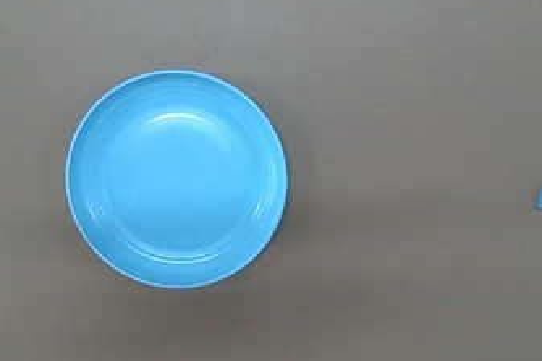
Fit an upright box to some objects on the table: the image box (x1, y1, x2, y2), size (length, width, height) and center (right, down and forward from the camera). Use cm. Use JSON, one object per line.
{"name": "blue plate", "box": [66, 71, 288, 288], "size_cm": [19.4, 19.2, 2.0], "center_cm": [-8.6, 0.0, 57.1]}

